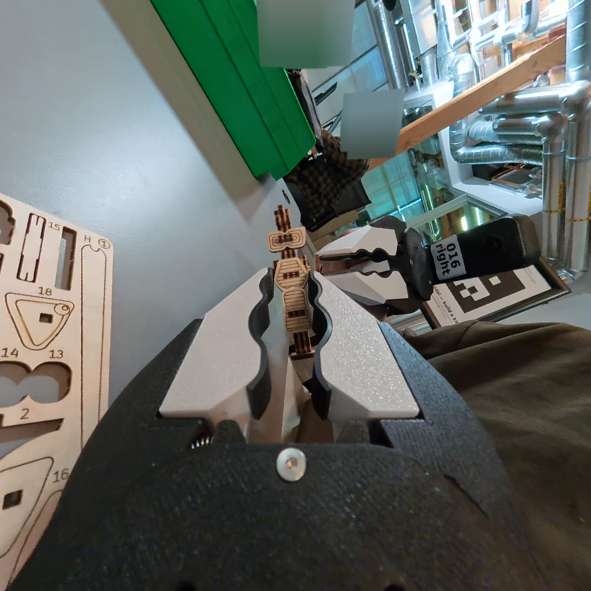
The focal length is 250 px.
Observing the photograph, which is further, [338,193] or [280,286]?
[338,193]

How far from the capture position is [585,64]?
173.0cm

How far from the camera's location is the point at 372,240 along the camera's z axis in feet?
0.649

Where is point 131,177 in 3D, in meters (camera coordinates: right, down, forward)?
(-0.097, -0.069, 0.146)

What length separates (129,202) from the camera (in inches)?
5.41

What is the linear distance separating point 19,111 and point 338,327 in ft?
0.521

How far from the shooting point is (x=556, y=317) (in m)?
2.254

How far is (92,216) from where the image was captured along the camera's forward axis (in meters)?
0.114

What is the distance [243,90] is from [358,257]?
0.285 m

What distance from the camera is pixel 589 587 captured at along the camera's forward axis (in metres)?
0.147

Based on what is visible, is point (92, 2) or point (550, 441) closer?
point (92, 2)

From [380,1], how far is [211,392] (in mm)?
6669

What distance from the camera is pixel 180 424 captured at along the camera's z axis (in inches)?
2.40

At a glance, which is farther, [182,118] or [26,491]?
[182,118]

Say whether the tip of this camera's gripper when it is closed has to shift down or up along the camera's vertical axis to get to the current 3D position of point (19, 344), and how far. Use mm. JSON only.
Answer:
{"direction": "down", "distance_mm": 29}

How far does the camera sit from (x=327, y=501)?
0.148 feet

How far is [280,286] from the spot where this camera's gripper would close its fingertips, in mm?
16

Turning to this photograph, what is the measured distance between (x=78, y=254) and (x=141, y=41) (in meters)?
0.255

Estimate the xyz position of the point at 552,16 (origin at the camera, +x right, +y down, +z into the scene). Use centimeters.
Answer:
(196.2, -212.8, 188.9)

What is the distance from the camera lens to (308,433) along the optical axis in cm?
28.7

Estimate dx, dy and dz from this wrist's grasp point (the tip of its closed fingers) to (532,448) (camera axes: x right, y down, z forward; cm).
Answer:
(19.9, 14.3, 5.5)

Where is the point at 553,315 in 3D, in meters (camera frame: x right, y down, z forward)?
(2.386, 0.180, 2.289)

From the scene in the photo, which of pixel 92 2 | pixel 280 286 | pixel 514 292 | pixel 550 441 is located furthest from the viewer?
pixel 514 292

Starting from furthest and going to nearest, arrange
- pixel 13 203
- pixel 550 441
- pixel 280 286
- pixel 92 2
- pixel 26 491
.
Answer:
1. pixel 550 441
2. pixel 92 2
3. pixel 280 286
4. pixel 13 203
5. pixel 26 491

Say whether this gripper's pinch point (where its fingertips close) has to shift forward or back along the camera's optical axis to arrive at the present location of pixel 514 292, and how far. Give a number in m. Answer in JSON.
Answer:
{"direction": "forward", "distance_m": 0.476}

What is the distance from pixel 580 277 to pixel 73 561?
3.668 metres
